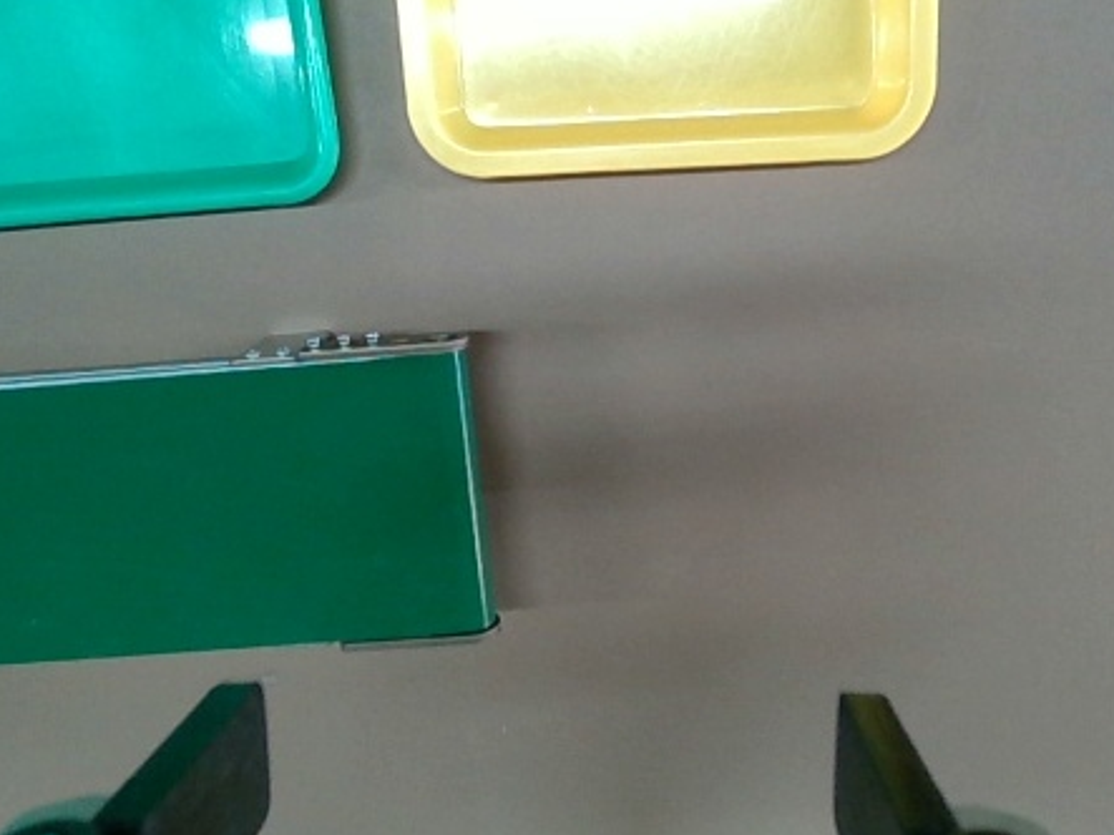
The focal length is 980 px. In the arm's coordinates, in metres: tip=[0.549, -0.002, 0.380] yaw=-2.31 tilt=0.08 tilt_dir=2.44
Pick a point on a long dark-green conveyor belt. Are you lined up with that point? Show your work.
Long dark-green conveyor belt: pixel (142, 509)
Spot straight below the gripper: (596, 331)
Error right in the picture ~ -0.231 m
Error up in the picture ~ -0.076 m
Picture right, in the arm's axes = (cos(yaw), sin(yaw)) = (cos(-2.31), sin(-2.31)) = (-0.674, -0.739)
Picture up, in the arm's axes = (-sin(yaw), cos(yaw)) = (0.739, -0.674)
Move = error right * picture right + error up * picture up = -0.231 * (-0.674, -0.739) + (-0.076) * (0.739, -0.674) = (0.100, 0.222) m
Target = tip + move = (0.549, -0.002) + (0.100, 0.222) = (0.649, 0.220) m
Distance to move = sqrt(0.100**2 + 0.222**2) = 0.243 m
Lined up (within 0.02 m)? 0.243 >= 0.02, so no
